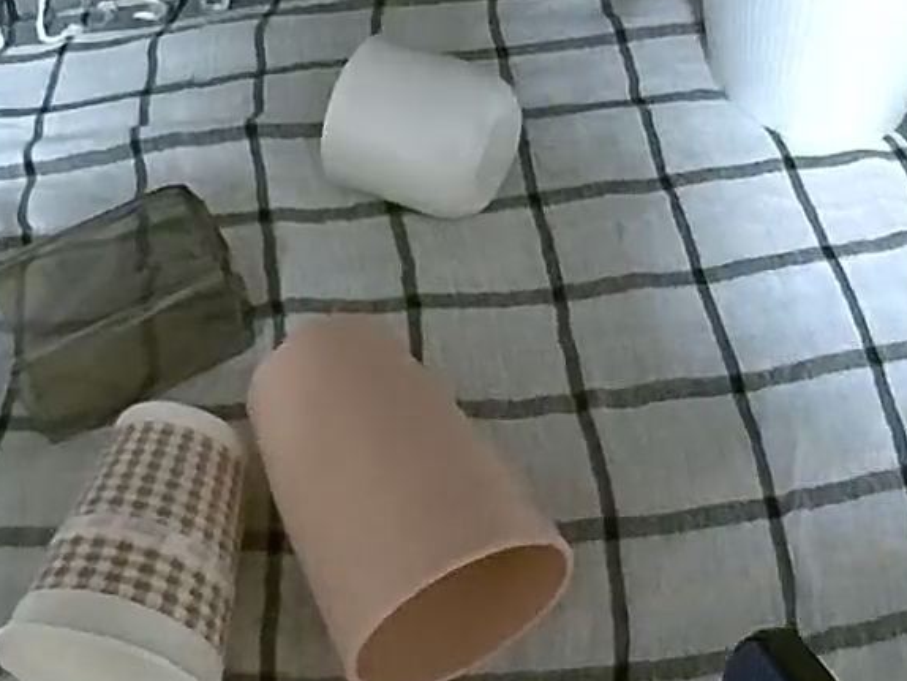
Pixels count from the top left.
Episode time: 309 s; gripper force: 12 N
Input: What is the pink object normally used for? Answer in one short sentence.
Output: It is normally used for holding drinks.
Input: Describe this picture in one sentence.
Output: Several cups, including a pink one, a white one, a brown checked one and a see-through dark one, lie on their sides on a white cloth with dark grid lines.
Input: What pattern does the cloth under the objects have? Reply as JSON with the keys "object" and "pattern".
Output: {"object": "cloth", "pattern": "grid of dark lines"}
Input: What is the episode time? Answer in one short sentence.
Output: The episode time is 309 s.
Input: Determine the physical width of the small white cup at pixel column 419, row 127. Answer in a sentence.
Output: The width of the small white cup at pixel column 419, row 127 is 7.9 centimetres.
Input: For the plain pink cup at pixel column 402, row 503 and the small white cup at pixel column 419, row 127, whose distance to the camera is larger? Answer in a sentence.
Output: From the camera's viewpoint, the farther of the plain pink cup at pixel column 402, row 503 and the small white cup at pixel column 419, row 127 is the small white cup.
